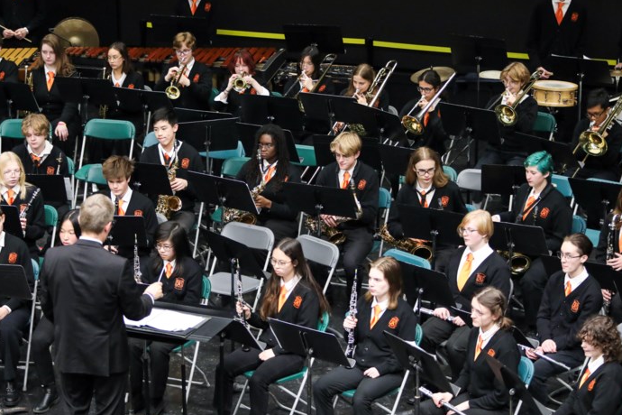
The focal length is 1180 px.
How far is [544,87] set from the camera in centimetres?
1140

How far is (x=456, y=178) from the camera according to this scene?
1065cm

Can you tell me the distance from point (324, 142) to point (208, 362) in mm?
2462

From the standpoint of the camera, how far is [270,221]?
32.6ft

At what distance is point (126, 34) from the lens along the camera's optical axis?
16.0 meters

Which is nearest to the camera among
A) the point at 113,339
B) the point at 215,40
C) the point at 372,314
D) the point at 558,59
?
the point at 113,339

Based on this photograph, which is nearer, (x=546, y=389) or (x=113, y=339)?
(x=113, y=339)

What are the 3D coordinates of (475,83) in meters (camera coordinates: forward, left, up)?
(12.97, -1.79, 1.35)

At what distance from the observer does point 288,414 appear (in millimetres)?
8351

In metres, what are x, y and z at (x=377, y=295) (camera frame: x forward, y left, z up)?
(7.77, -0.43, -0.58)

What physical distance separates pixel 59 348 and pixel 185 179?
356 cm

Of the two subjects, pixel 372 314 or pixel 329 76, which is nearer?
pixel 372 314

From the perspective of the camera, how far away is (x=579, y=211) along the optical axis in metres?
11.0

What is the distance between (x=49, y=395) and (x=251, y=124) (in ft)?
11.6

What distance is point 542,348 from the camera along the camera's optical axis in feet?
26.1

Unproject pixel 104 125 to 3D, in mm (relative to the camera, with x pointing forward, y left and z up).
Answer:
(11150, 1958, 773)

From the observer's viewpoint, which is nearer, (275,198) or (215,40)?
(275,198)

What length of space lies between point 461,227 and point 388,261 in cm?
99

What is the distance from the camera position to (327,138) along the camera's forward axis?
34.4ft

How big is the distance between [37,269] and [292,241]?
2.13m

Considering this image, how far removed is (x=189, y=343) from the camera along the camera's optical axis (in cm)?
884

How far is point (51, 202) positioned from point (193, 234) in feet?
4.37

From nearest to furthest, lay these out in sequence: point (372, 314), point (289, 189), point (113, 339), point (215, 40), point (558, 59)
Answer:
point (113, 339)
point (372, 314)
point (289, 189)
point (558, 59)
point (215, 40)
